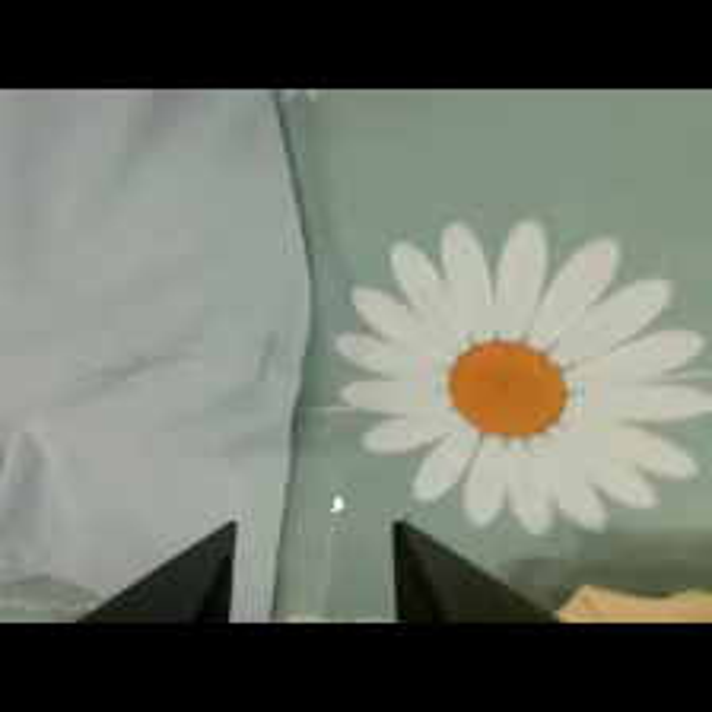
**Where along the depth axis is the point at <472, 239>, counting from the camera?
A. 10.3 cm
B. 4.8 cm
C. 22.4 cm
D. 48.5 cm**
C.

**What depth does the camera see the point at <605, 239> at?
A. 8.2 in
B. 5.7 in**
A.

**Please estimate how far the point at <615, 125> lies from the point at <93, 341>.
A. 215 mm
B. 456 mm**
A.

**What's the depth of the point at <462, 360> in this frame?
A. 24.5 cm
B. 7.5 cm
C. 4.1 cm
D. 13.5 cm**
A.

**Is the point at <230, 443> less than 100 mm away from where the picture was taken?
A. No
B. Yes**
A.

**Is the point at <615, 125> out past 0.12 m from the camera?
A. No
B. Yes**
B.

